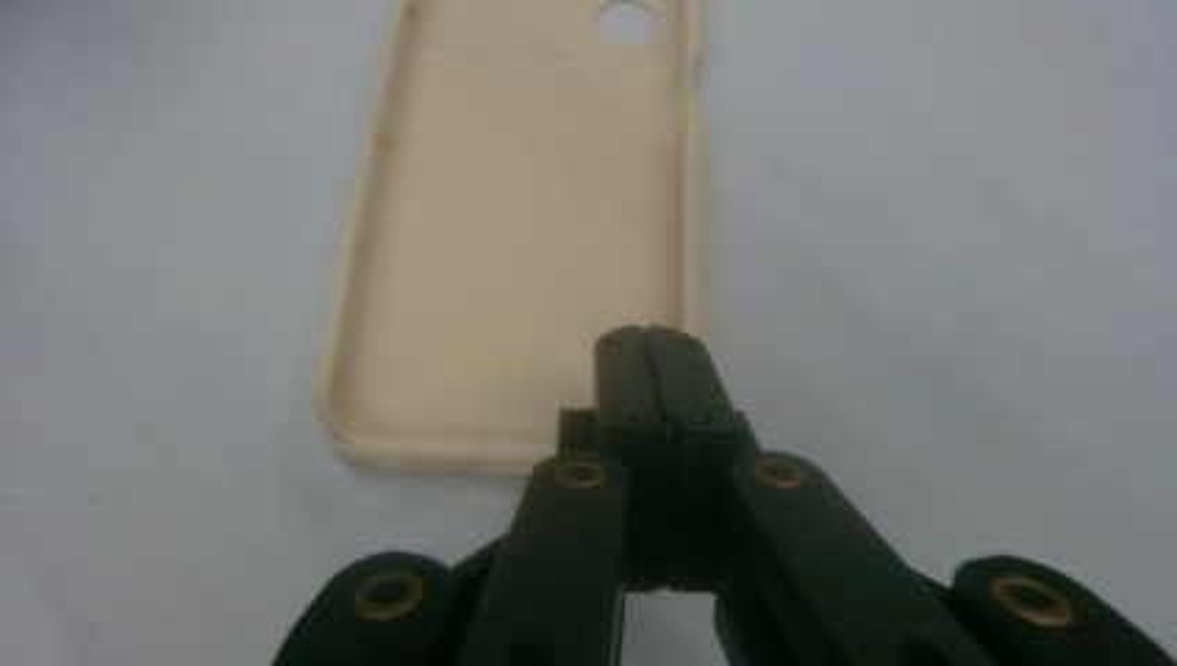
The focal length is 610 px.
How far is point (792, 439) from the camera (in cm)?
13.3
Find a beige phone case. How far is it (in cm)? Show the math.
Pixel: (520, 242)
Edge pixels: (348, 235), (695, 235)
Size in pixels = 695 - 348 = 347 px
Real size ≈ 8.6 cm
Depth = focal length · real size / size in pixels = 610 · 8.6 / 347 = 15.1 cm
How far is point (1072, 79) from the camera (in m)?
0.168
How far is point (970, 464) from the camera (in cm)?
13.1
